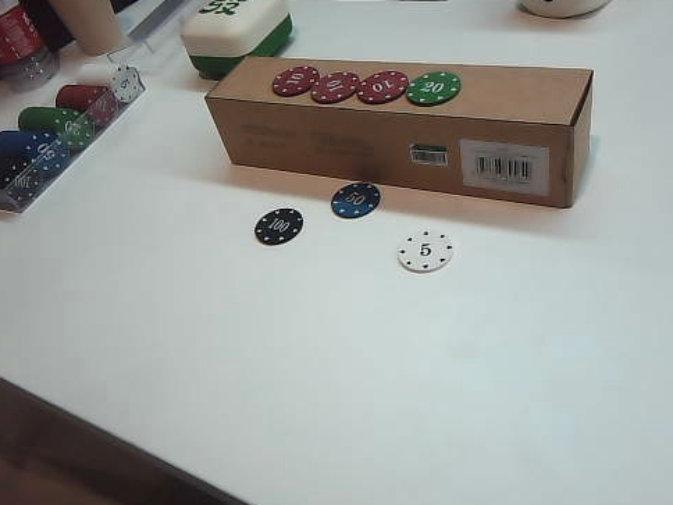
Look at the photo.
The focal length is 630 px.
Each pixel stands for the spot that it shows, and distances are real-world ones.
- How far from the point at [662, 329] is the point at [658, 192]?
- Approximately 11.4 cm.
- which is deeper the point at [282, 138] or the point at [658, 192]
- I think the point at [282, 138].
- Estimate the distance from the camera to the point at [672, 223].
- Close to 40.4 cm.
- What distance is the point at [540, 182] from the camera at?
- Looks like 42.9 cm.
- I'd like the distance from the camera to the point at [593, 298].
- Close to 37.8 cm.
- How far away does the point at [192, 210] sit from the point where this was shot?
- Close to 53.3 cm.
